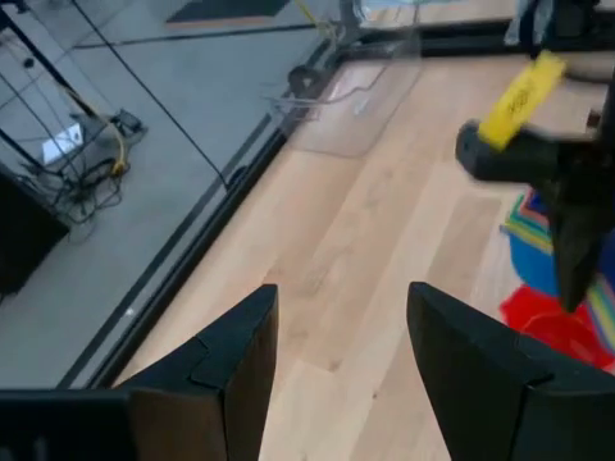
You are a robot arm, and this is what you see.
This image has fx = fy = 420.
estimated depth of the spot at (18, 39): 238 cm
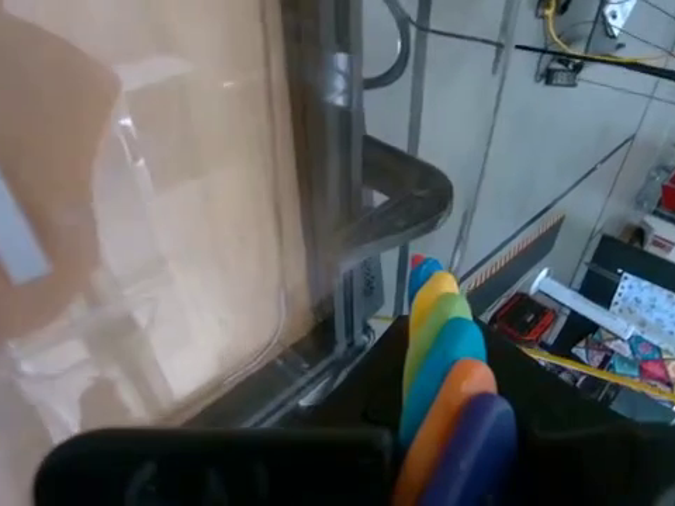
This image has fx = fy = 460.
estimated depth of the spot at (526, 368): 7 cm
